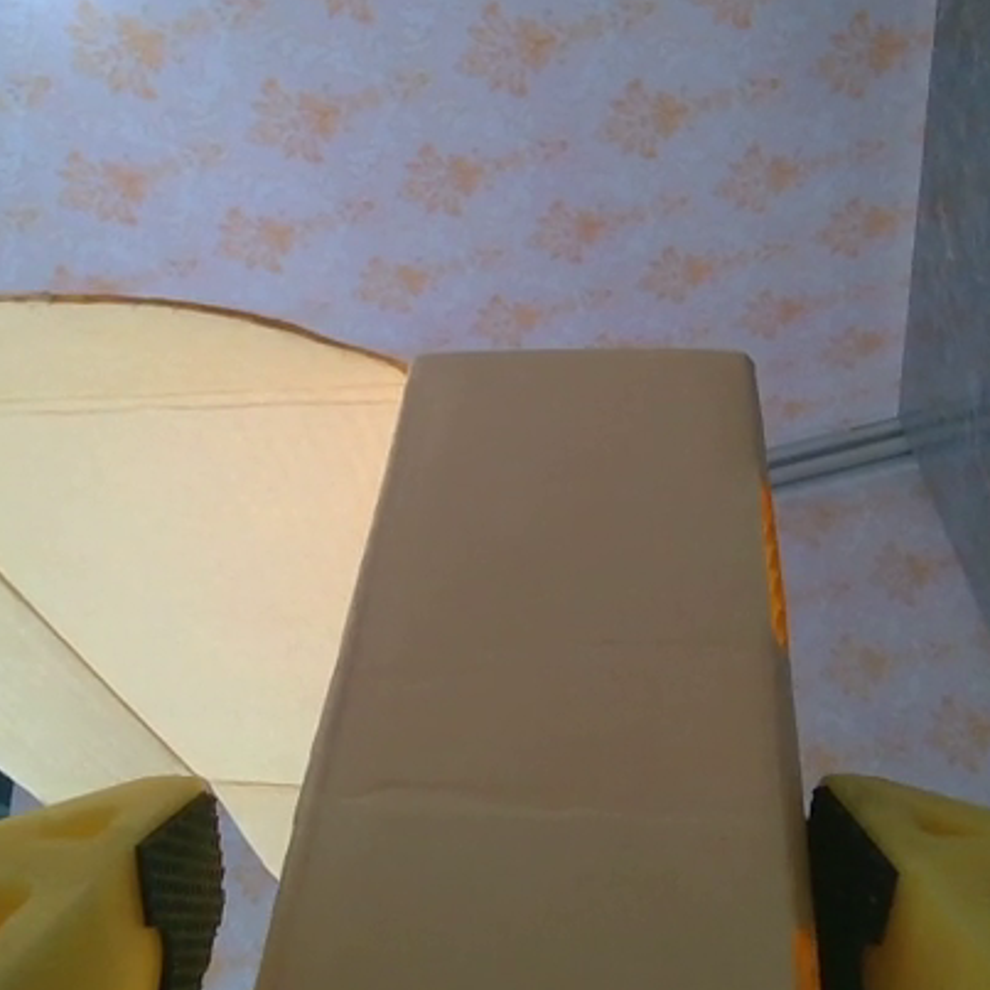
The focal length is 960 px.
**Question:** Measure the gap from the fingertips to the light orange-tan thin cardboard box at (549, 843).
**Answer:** The straight-line distance between the gripper tips and the light orange-tan thin cardboard box at (549, 843) is 0.7 in.

